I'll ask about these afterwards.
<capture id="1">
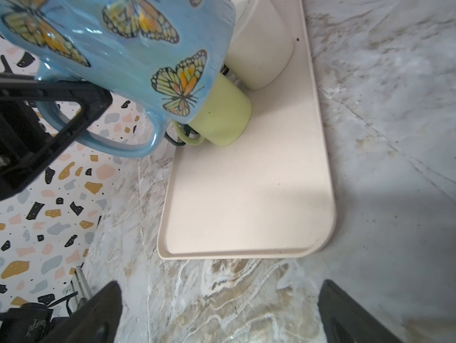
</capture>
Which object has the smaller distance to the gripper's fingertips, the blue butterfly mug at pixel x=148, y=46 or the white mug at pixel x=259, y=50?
blue butterfly mug
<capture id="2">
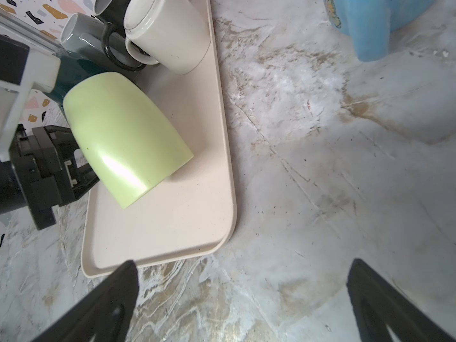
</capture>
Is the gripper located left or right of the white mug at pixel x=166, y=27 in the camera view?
right
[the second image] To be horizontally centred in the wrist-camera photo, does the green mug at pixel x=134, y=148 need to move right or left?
right
